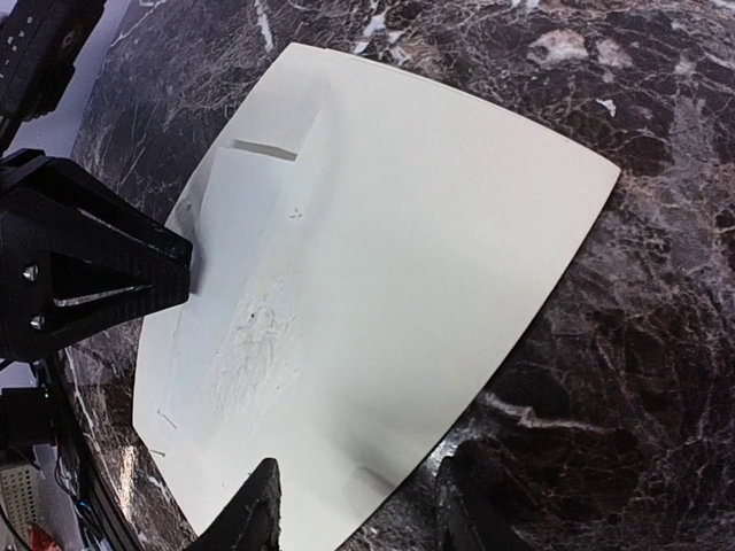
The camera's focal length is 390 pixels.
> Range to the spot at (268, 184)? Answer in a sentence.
From the viewpoint of this photo, the spot at (268, 184) is 14.2 cm away.
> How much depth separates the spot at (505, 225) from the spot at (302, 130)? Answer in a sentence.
Behind the spot at (505, 225), at a greater camera distance, sits the spot at (302, 130), by 4.3 cm.
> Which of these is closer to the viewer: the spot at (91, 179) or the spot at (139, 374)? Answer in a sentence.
Measured from the camera, the closer of the spot at (91, 179) and the spot at (139, 374) is the spot at (91, 179).
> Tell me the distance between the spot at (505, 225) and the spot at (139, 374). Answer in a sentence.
The spot at (139, 374) lies at a distance from the spot at (505, 225) of about 20.5 cm.
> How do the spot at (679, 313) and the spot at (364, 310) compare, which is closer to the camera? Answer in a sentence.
From the camera's viewpoint, the closer of the spot at (679, 313) and the spot at (364, 310) is the spot at (679, 313).
